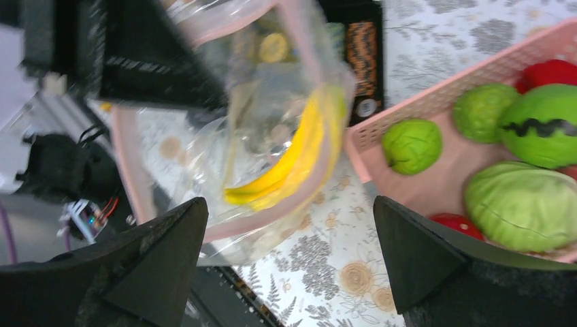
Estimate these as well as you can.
How much left-right adjustment before the fingers are lined up with the pink slotted plastic basket near x=435, y=95, in millimeters?
Answer: right: 170 millimeters
Depth of the pink slotted plastic basket near x=435, y=95 from the viewer, in millimeters?
Answer: 344 millimeters
